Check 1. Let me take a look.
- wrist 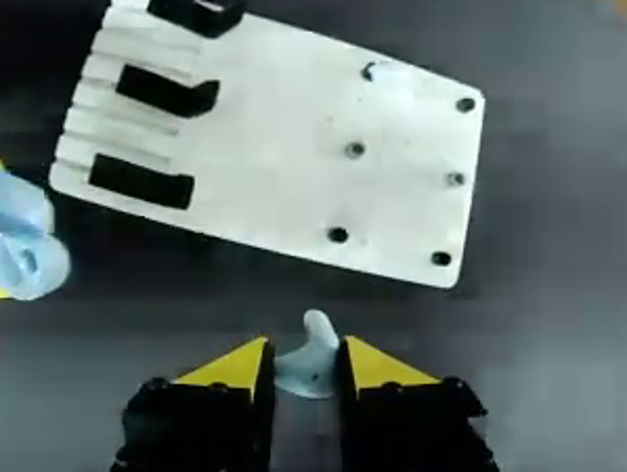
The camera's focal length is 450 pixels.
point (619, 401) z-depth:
0.38 meters
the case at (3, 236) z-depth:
0.13 meters
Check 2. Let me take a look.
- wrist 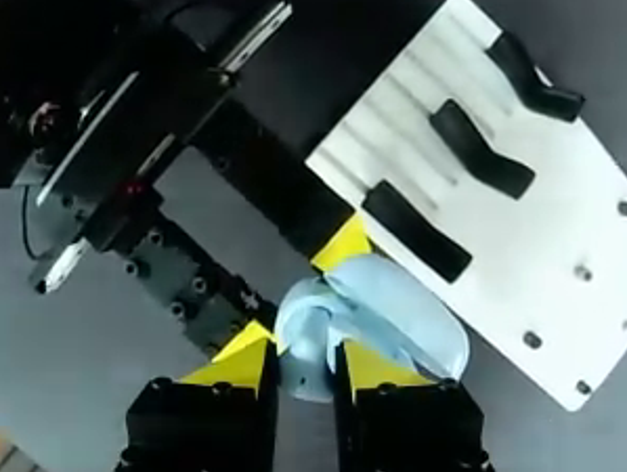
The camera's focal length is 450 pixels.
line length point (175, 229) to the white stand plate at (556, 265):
0.26 meters
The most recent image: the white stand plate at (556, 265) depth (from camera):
0.28 meters
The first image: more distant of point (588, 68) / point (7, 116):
Point (588, 68)
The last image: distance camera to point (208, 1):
0.24 meters
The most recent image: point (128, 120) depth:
0.12 meters
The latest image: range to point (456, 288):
0.28 meters
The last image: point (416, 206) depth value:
0.27 meters
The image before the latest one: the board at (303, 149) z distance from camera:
0.30 meters
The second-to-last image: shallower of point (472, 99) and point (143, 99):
Point (143, 99)
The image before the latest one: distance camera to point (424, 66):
0.33 meters
